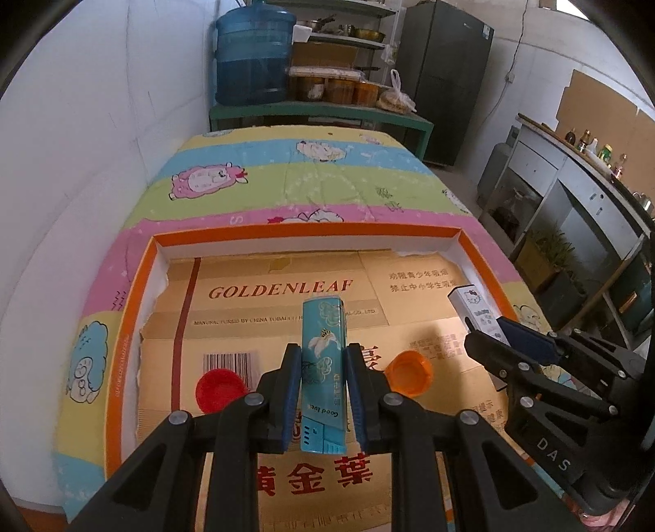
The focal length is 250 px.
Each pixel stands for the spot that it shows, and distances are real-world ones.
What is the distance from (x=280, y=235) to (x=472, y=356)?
173 millimetres

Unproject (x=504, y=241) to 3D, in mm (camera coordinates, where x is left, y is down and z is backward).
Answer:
(-1010, -250, -1130)

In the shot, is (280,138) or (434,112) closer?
(280,138)

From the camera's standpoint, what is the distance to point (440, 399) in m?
0.149

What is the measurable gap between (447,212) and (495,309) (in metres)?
0.181

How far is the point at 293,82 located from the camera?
668 mm

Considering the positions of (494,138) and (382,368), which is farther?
(494,138)

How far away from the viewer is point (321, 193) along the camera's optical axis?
0.988 ft

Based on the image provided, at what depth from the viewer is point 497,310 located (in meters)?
0.188

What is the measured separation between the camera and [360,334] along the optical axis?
174 mm

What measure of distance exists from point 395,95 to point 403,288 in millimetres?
896

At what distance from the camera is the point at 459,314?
155mm

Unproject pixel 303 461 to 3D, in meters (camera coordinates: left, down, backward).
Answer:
(0.012, 0.101, -0.119)

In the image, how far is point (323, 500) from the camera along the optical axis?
105 mm

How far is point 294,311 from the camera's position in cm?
18.2

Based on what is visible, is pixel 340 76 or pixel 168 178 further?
pixel 340 76

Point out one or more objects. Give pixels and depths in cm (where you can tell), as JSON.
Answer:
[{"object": "orange bottle cap", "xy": [409, 373], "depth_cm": 15.2}, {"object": "blue water jug", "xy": [256, 53]}, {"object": "orange-rimmed tray", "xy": [311, 230], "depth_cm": 21.0}, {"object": "red bottle cap", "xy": [216, 389], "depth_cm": 12.9}, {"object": "dark fridge", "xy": [446, 78]}, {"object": "striped cartoon cloth", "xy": [295, 180], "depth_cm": 31.9}]

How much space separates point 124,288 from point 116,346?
0.091 meters
